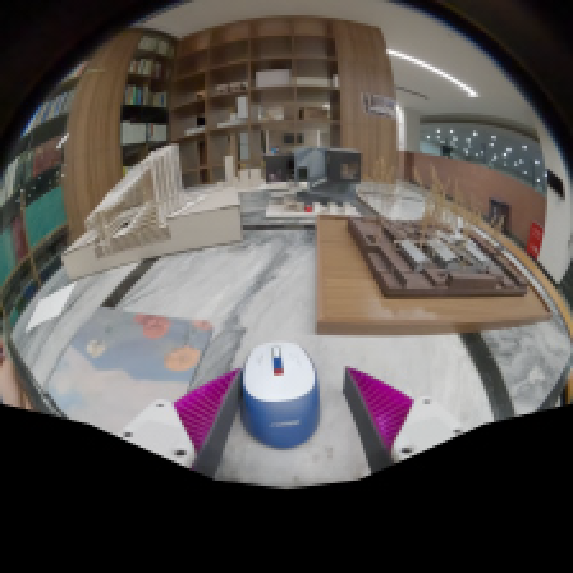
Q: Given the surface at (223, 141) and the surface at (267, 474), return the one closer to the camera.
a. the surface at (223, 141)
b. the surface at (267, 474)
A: b
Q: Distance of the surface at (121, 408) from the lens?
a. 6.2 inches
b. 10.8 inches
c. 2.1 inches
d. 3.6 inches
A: a
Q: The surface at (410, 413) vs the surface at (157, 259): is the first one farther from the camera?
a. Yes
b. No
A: b
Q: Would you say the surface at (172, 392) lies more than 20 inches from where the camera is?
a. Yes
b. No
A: b
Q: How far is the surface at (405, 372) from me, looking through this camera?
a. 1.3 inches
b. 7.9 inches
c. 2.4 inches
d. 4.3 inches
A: b
